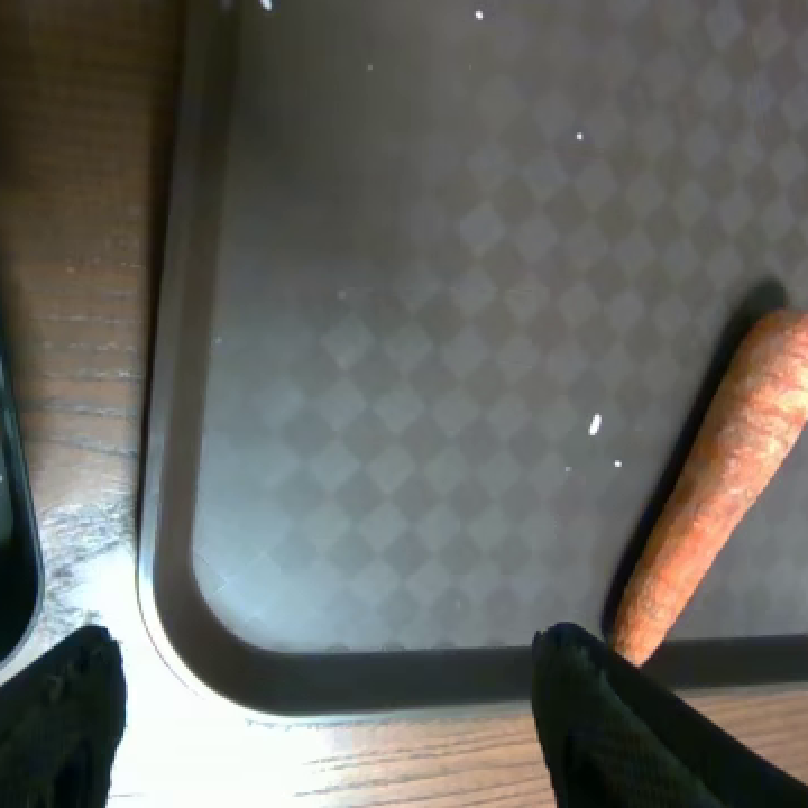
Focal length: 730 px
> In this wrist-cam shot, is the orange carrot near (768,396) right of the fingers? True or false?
true
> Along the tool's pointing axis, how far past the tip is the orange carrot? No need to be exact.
about 126 mm
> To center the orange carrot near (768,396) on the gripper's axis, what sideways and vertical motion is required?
right: 134 mm / down: 21 mm
